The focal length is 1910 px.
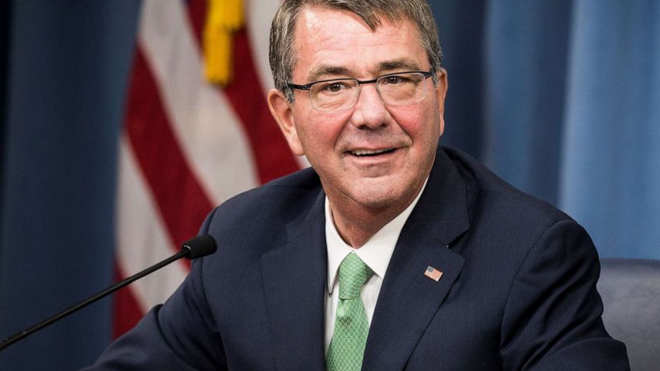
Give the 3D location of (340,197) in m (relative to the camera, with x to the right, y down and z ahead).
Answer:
(0.02, 0.02, 3.80)

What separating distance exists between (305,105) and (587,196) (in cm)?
177

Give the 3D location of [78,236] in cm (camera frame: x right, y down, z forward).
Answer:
(-92, 19, 702)

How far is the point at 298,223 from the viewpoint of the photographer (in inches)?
162

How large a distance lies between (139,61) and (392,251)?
9.23ft

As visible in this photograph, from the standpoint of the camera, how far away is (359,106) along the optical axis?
11.8 ft

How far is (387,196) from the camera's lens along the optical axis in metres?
3.60

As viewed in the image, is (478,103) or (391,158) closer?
(391,158)

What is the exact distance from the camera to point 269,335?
378 cm

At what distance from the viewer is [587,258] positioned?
344cm

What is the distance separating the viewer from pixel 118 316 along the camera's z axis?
6568mm

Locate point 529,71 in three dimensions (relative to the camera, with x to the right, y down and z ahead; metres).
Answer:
(0.58, -0.33, 5.59)

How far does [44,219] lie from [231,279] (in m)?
3.05

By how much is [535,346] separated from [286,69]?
92 centimetres

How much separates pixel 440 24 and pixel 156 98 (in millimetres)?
1111

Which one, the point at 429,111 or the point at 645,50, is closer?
the point at 429,111

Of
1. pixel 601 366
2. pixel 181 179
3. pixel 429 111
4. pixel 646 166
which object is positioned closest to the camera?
pixel 601 366

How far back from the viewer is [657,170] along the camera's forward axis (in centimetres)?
521

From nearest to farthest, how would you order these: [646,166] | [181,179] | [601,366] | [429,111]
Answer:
1. [601,366]
2. [429,111]
3. [646,166]
4. [181,179]

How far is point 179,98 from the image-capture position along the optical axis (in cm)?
634

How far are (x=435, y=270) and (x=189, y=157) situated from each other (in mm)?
2840

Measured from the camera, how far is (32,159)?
6.90 metres
